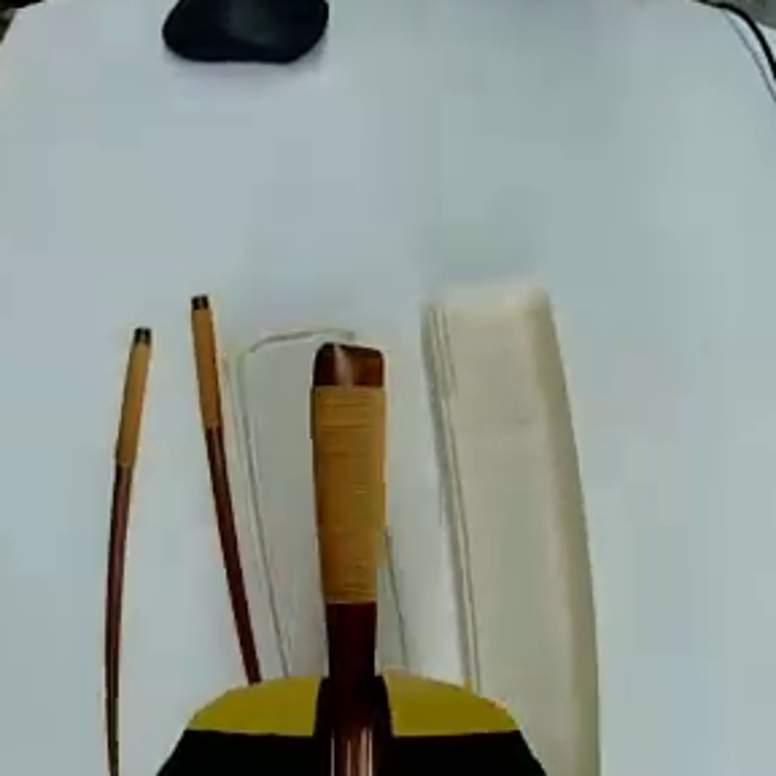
The actual length of the wooden handle at 346,370 is close to 56 mm.
The distance of the black mouse at 233,20 from the wooden handle at 346,370 is about 265 mm.
To grasp the wooden handle at 346,370, the gripper must open about 15 mm.
The wooden handle at 346,370 lies at roughly 125 mm from the camera.
Measured from the camera, the brown chopstick at 200,303 is 250 mm away.
